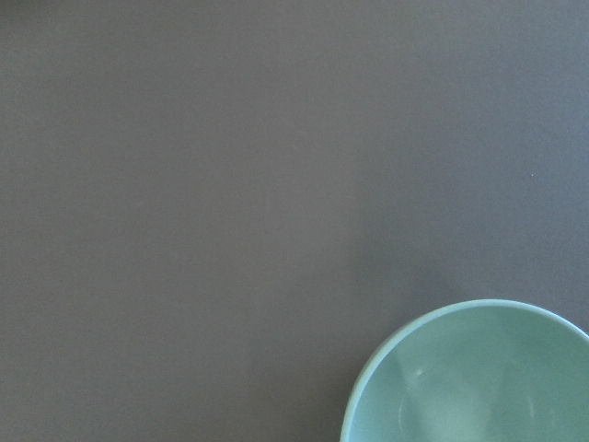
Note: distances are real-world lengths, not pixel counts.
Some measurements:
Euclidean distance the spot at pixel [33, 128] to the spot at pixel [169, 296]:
4.7 in.
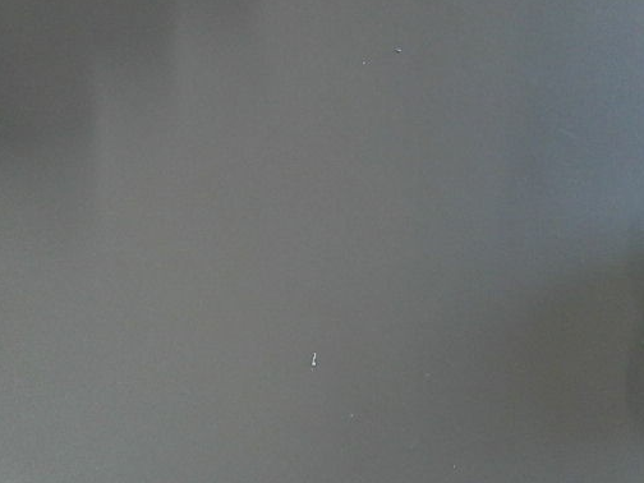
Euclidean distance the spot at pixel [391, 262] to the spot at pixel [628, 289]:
5.7 in.
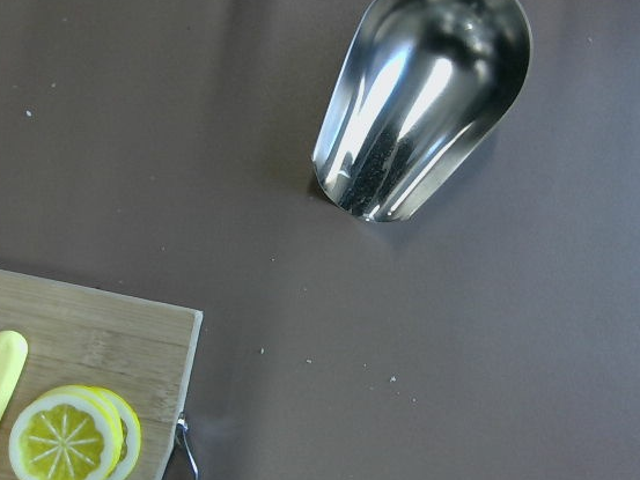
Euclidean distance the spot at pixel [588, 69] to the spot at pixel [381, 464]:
10.7 in.
